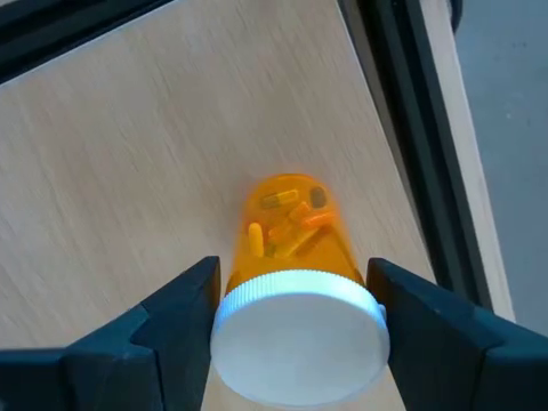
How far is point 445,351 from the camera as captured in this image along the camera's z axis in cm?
6.9

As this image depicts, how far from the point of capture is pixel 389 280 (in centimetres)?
9.1

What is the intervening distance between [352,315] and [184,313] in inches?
1.49

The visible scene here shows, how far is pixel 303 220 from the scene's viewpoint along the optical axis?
0.478 feet

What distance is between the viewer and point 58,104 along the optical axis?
0.133 metres

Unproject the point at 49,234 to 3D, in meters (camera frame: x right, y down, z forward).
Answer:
(-0.090, 0.012, 0.145)

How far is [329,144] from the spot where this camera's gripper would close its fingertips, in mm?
62

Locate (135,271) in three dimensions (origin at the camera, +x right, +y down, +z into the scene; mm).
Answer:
(-58, 28, 153)

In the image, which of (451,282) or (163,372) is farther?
(451,282)

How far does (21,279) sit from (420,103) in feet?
0.639

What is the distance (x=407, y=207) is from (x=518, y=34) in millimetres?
770

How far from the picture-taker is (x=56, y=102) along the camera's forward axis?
0.132 metres

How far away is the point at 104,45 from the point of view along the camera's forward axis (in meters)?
0.130

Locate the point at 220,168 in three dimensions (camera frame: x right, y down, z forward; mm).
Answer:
(-21, -15, 146)

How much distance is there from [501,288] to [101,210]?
0.736 feet

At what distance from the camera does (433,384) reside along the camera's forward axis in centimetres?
7.4

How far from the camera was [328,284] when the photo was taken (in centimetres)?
8.4

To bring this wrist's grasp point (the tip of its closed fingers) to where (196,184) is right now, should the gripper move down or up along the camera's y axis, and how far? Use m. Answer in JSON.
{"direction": "up", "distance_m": 0.029}

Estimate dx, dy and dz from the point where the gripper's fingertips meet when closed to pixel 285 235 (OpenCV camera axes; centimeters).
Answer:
(-0.3, -1.1, 0.2)

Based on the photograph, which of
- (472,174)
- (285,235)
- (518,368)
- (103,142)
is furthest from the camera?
(472,174)

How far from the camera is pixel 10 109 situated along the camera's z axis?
0.131 m

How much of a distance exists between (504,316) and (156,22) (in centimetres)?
24.1

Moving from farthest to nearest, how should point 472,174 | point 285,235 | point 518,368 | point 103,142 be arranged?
point 472,174 → point 103,142 → point 285,235 → point 518,368

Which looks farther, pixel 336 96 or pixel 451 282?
pixel 451 282

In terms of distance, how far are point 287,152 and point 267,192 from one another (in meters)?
0.018

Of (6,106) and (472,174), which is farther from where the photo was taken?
(472,174)

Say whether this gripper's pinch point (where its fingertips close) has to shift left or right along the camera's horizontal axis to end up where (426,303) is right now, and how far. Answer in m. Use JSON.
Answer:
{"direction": "right", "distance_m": 0.025}
